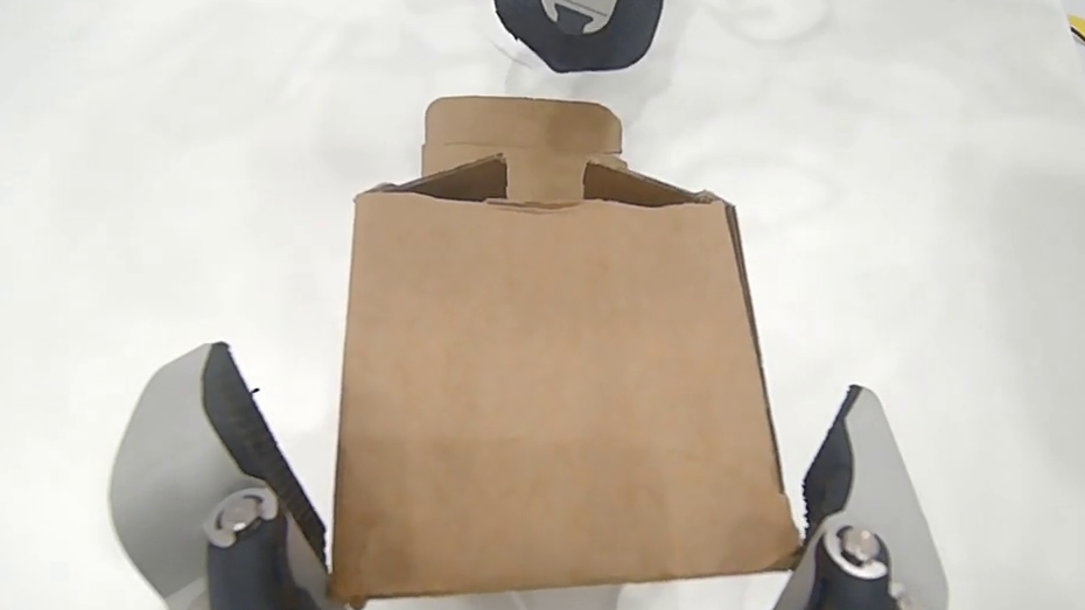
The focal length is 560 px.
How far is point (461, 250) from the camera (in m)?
0.112
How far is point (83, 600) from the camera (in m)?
0.150
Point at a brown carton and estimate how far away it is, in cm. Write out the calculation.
Pixel: (558, 401)
Endpoints: (344, 355), (751, 324)
Span in pixels = √((751 − 344)² + (355 − 324)²) = 408 px
Physical span ≈ 8.0 cm
Depth = focal length × physical span / span in pixels = 560 × 8.0 / 408 = 11.0 cm
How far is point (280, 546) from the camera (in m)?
0.082
